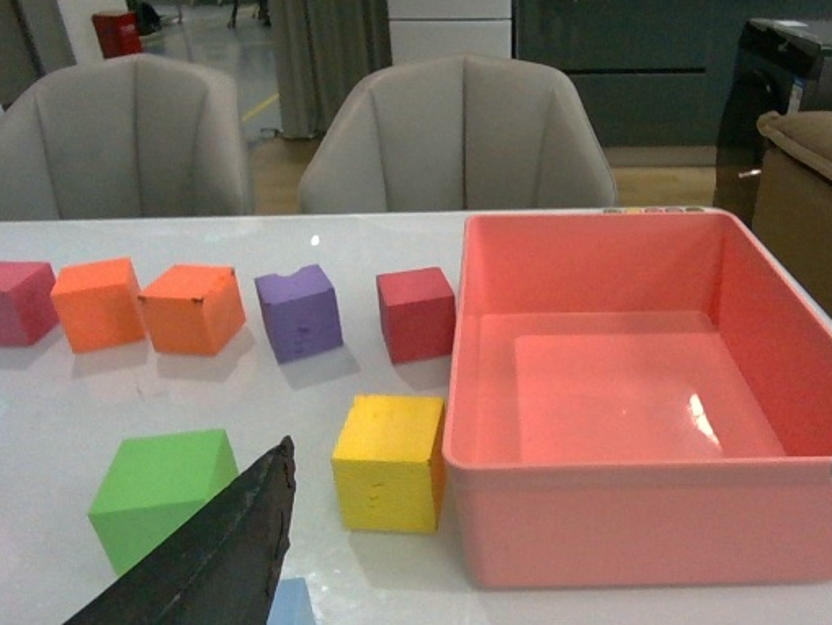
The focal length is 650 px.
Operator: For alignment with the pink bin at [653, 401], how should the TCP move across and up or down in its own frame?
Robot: It's 0.126 m right and 0.257 m down.
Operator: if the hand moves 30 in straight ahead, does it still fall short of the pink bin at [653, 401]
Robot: No
